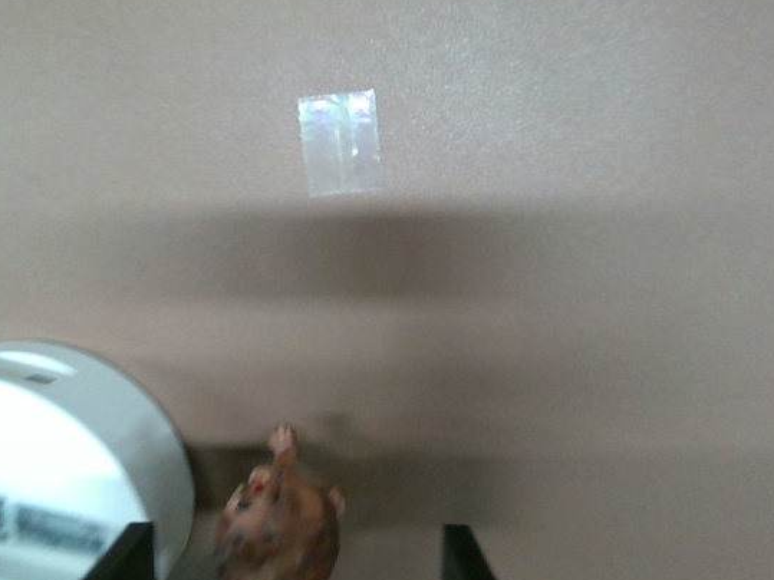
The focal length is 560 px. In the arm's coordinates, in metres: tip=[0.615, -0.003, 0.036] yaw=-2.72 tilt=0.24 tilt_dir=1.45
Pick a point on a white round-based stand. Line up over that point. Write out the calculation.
White round-based stand: pixel (22, 477)
Going straight down, the gripper lands at: (299, 542)
Gap right in the image ≈ -0.097 m
Gap up in the image ≈ 0.008 m
Image right, in the arm's axes = (cos(yaw), sin(yaw)) = (cos(-2.72), sin(-2.72)) = (-0.912, -0.409)
Image up, in the arm's axes = (-sin(yaw), cos(yaw)) = (0.409, -0.912)
Move = gap right × image right + gap up × image up = -0.097 × (-0.912, -0.409) + 0.008 × (0.409, -0.912) = (0.092, 0.032) m
Target = tip + move = (0.615, -0.003) + (0.092, 0.032) = (0.707, 0.029) m
Length of the move = √(0.092² + 0.032²) = 0.097 m
Lined up before the move (within 0.02 m)? 0.097 ≥ 0.02, so no
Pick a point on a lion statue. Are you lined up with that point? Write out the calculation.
Lion statue: pixel (279, 557)
Going straight down, the gripper lands at: (299, 542)
Gap right in the image ≈ -0.001 m
Gap up in the image ≈ 0.009 m (as if seen from straight overhead; perspective puts the point's pixel below the landing spot)
Image right, in the arm's axes = (cos(yaw), sin(yaw)) = (cos(-2.72), sin(-2.72)) = (-0.912, -0.409)
Image up, in the arm's axes = (-sin(yaw), cos(yaw)) = (0.409, -0.912)
Move = gap right × image right + gap up × image up = -0.001 × (-0.912, -0.409) + 0.009 × (0.409, -0.912) = (0.005, -0.008) m
Target = tip + move = (0.615, -0.003) + (0.005, -0.008) = (0.620, -0.011) m
Length of the move = √(0.005² + (-0.008)²) = 0.009 m
Lined up (within 0.02 m)? 0.009 < 0.02, so yes
